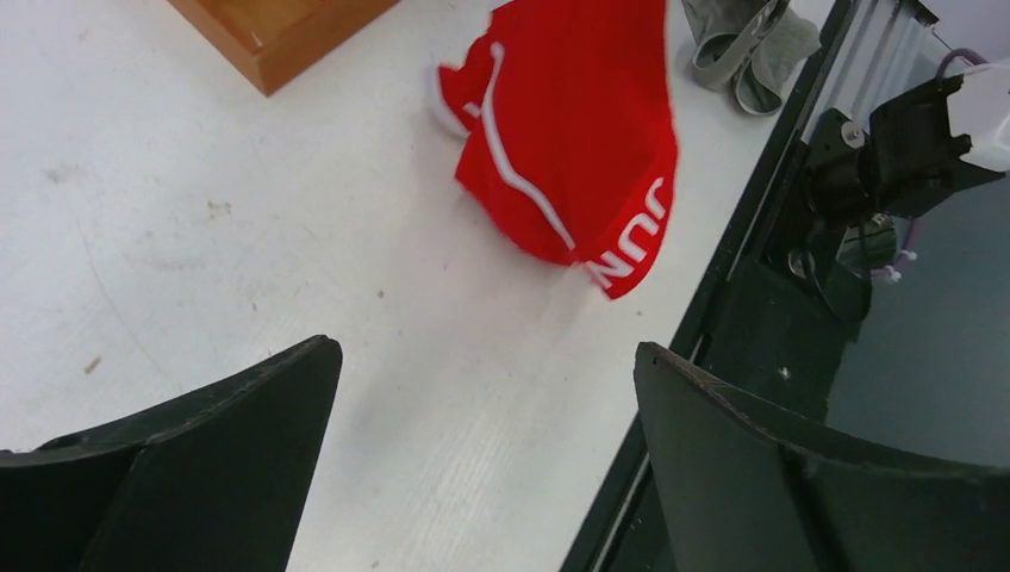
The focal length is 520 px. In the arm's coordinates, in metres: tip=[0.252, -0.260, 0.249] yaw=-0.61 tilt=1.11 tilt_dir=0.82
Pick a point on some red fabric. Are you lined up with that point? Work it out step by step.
Red fabric: pixel (559, 157)
Going straight down, the gripper lands at: (406, 380)
Offset right in the image ≈ 0.051 m
Offset up in the image ≈ 0.100 m
Image right, in the arm's axes = (cos(yaw), sin(yaw)) = (cos(-0.61), sin(-0.61)) = (0.820, -0.573)
Image up, in the arm's axes = (-sin(yaw), cos(yaw)) = (0.573, 0.820)
Move = offset right × image right + offset up × image up = 0.051 × (0.820, -0.573) + 0.100 × (0.573, 0.820) = (0.099, 0.053) m
Target = tip + move = (0.252, -0.260) + (0.099, 0.053) = (0.351, -0.207) m
Length of the move = √(0.099² + 0.053²) = 0.112 m
Lined up (within 0.02 m)? 0.112 ≥ 0.02, so no
